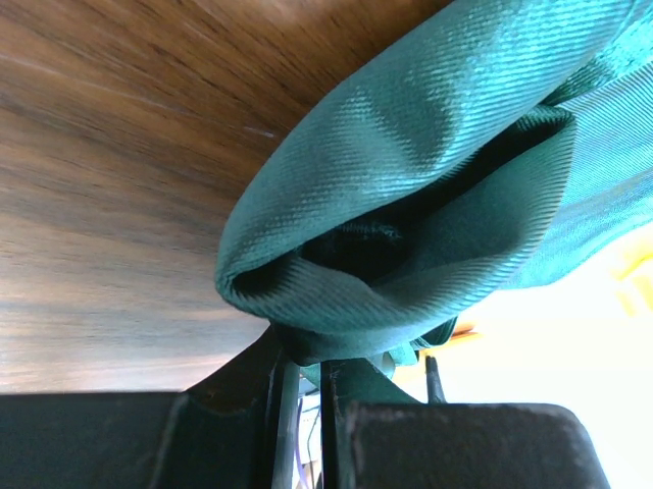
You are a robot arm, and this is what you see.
quick q: pixel (x=60, y=301) farther from cam than pixel (x=346, y=74)?
yes

depth from camera for pixel (x=416, y=75)
around 5.6 centimetres

How far off is pixel (x=615, y=89) from whoever took this picture?
around 9.5 centimetres

